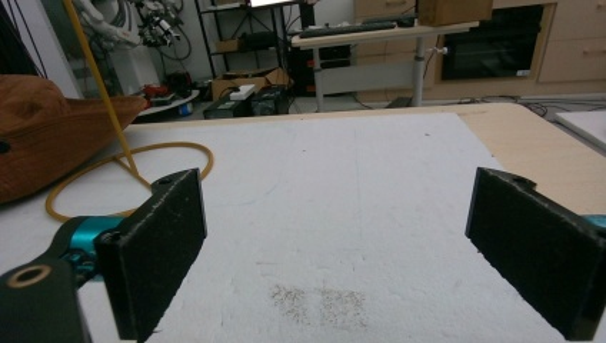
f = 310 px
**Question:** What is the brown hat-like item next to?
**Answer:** It is next to the yellow cable.

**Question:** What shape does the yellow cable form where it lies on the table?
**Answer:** A rounded loop

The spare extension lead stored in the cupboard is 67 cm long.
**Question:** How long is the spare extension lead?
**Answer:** The spare extension lead is 67 cm long.

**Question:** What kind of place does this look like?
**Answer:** It looks like a robotics lab or workshop.

**Question:** Tell me whether the spot at pixel (350,29) is closer to the camera than point (559,103). Answer yes or no.
**Answer:** Yes

